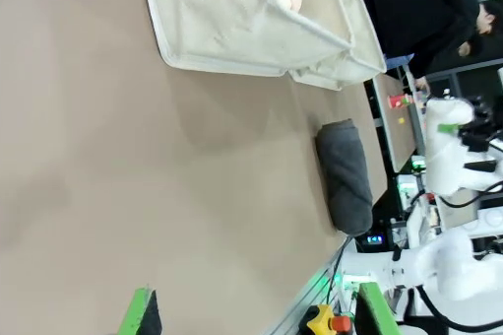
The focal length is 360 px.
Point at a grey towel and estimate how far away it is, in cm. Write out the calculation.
Pixel: (345, 175)
Edges: (333, 123), (357, 235)
Size in the image = √((357 − 333)² + (235 − 123)²) = 115 px
Actual size ≈ 21.0 cm
Depth = focal length × actual size / size in the image = 360 × 21.0 / 115 = 65.7 cm
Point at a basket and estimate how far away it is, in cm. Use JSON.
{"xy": [232, 23], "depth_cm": 30.8}
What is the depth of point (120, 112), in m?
0.290
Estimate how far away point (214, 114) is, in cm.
40.2
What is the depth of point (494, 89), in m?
3.275
